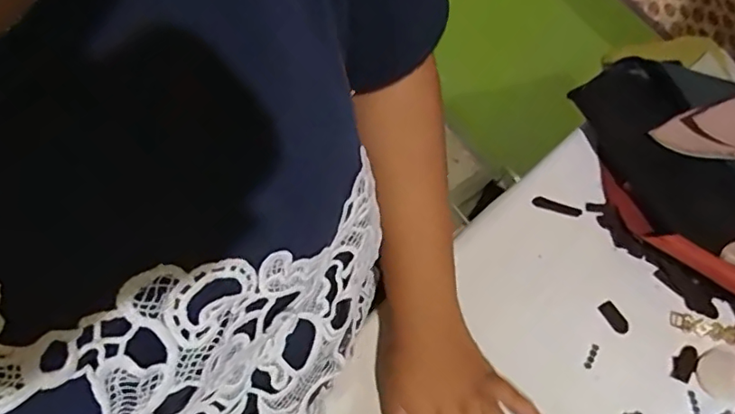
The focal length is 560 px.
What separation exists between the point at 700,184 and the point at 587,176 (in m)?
0.091

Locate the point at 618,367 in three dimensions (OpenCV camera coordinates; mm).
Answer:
(202, 129, 449)

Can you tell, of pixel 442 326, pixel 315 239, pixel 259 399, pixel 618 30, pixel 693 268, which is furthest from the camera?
pixel 618 30

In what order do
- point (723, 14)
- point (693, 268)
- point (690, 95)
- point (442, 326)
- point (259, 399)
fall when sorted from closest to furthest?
point (259, 399), point (442, 326), point (693, 268), point (690, 95), point (723, 14)

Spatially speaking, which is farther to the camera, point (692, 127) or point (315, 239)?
point (692, 127)

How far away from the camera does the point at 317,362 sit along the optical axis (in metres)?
0.289

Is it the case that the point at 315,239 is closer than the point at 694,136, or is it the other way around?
the point at 315,239

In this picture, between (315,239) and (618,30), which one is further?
(618,30)

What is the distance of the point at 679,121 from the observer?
0.488 m

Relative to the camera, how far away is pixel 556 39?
2.932 ft

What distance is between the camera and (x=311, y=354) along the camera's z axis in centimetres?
28.2

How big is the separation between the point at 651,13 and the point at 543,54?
0.854 ft

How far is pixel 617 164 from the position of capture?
0.495 metres

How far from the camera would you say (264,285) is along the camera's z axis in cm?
22.0

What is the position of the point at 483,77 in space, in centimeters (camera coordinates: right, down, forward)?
(22.9, -25.5, 110.0)

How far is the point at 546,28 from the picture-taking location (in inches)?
35.46

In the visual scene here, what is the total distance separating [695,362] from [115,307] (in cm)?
44.3

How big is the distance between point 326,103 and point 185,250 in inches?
3.15

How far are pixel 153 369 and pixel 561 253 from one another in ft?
1.235

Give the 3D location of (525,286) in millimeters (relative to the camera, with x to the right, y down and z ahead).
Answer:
(137, 69, 485)

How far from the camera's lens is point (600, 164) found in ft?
1.659

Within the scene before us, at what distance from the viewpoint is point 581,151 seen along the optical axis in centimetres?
51.4

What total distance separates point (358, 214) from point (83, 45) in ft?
0.426
